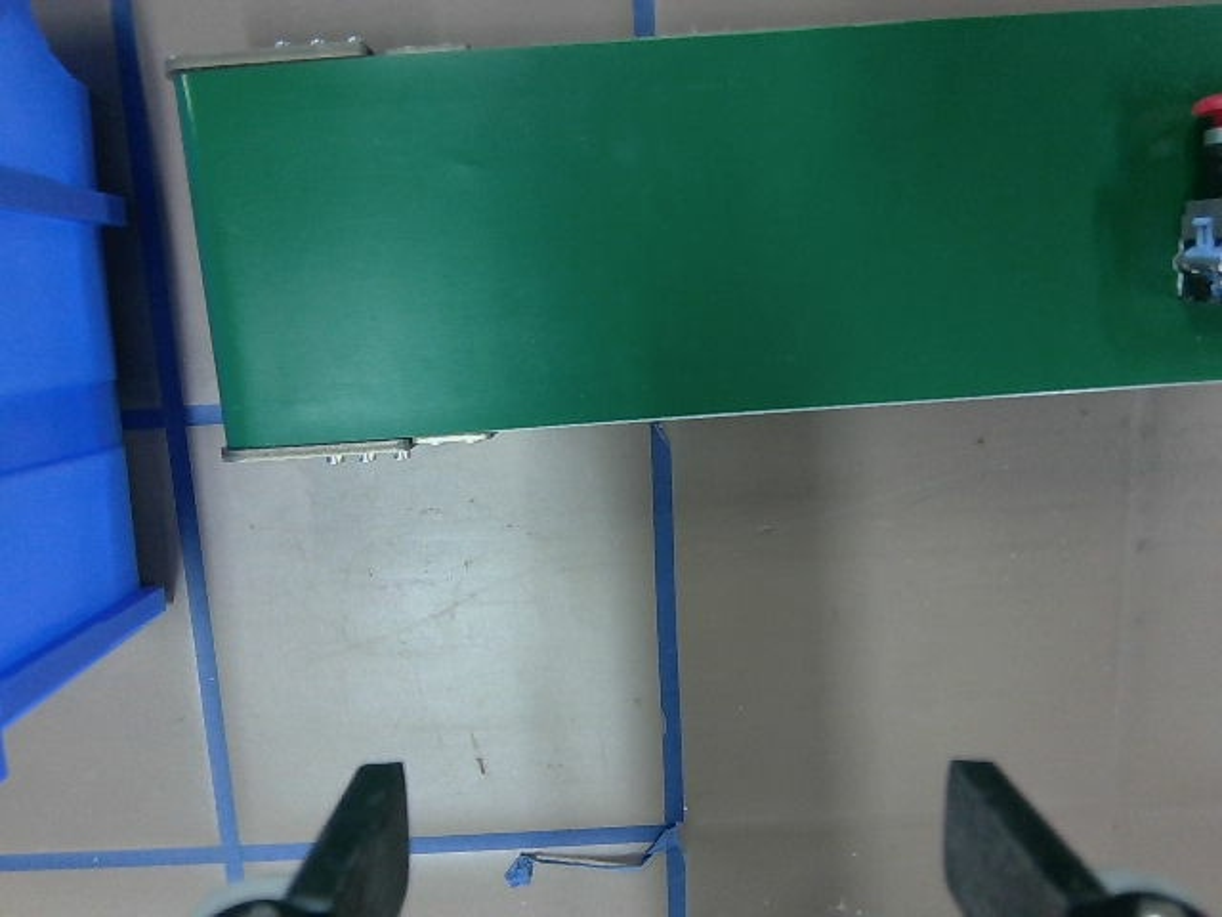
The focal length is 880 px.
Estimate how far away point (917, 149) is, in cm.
35.1
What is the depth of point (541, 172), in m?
0.350
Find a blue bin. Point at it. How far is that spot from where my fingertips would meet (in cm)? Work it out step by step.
Where the fingertips would meet: at (684, 779), depth: about 16.0 cm
Blue bin: at (73, 600), depth: about 38.1 cm
Ahead = object depth - fingertip depth = 38.1 - 16.0 = 22.1 cm
Right of the fingertips: about -24.8 cm
Down from the fingertips: about 0.4 cm
Total distance = sqrt(ahead^2 + right^2 + down^2) = sqrt(22.1^2 + (-24.8)^2 + 0.4^2) = 33.2 cm
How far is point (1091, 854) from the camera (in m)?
0.482
